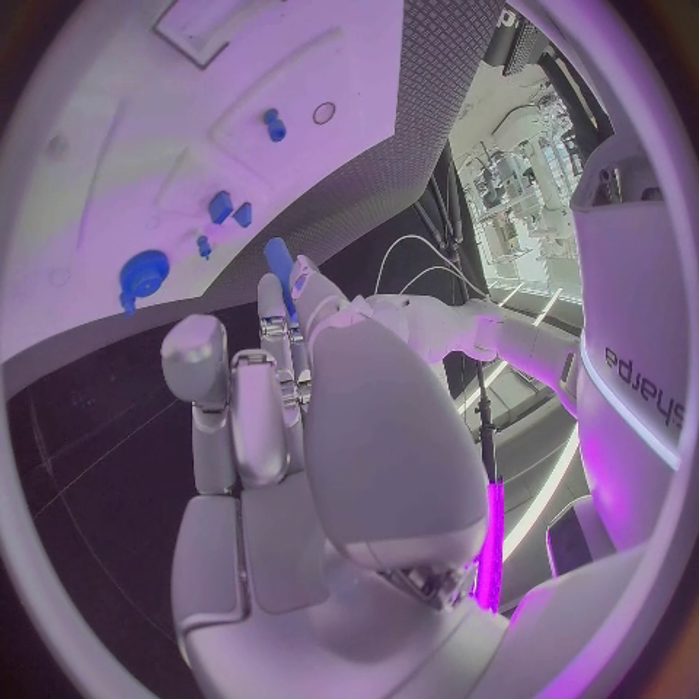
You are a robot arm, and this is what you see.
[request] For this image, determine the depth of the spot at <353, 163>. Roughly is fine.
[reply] approx. 24 centimetres
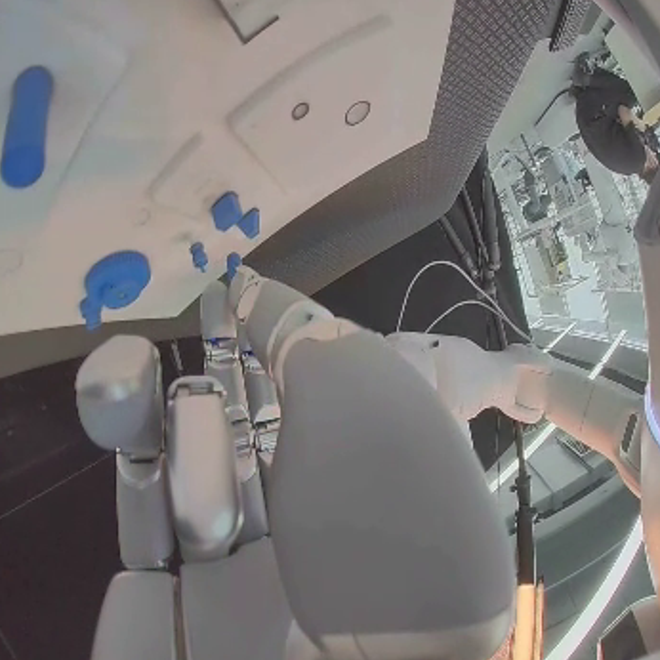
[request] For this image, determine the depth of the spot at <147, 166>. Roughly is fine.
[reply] approx. 13 centimetres
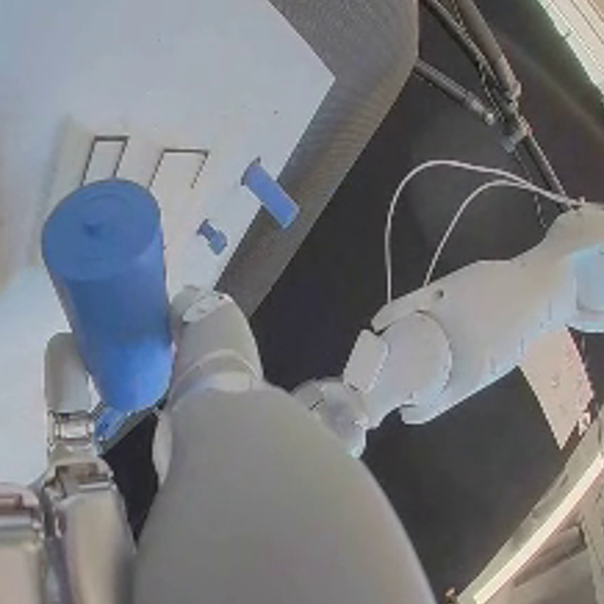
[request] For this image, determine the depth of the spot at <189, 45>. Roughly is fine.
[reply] approx. 15 centimetres
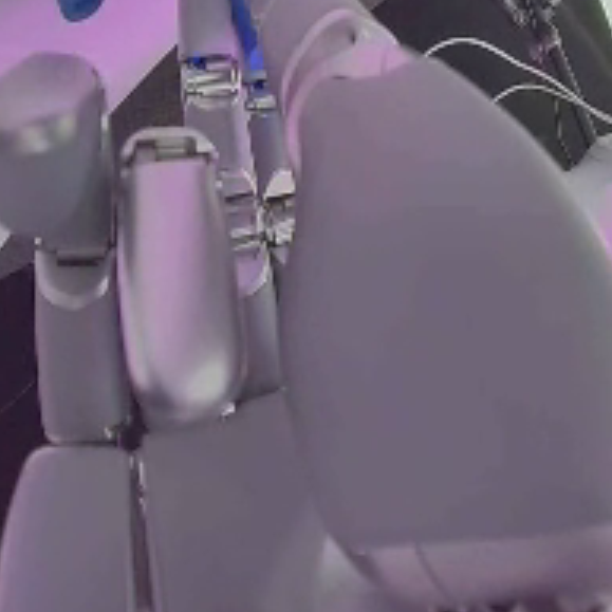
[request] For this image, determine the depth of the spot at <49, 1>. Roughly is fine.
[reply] approx. 11 centimetres
